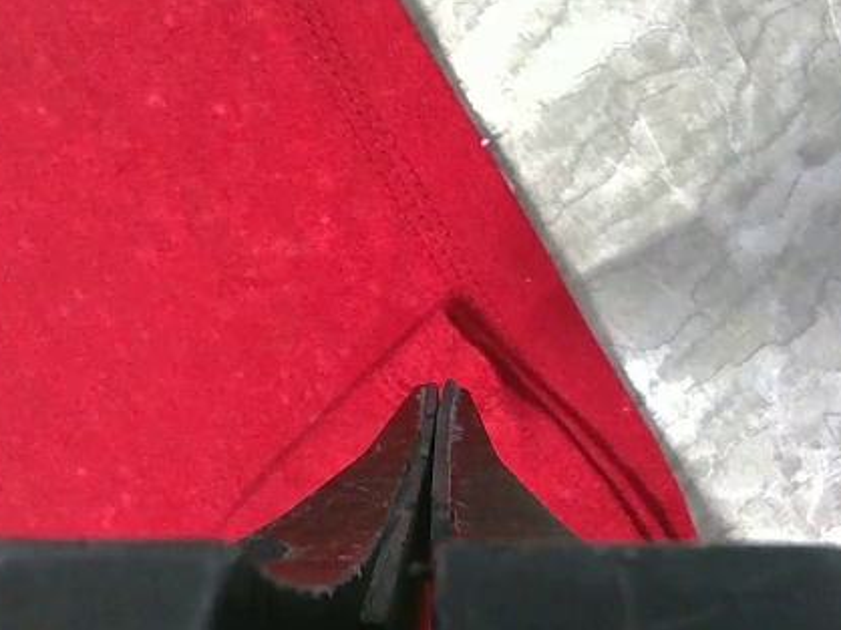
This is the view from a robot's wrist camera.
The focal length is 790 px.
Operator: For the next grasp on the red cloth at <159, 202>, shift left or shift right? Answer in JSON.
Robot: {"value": "left"}
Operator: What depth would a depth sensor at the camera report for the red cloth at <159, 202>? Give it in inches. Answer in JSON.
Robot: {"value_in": 7.5}
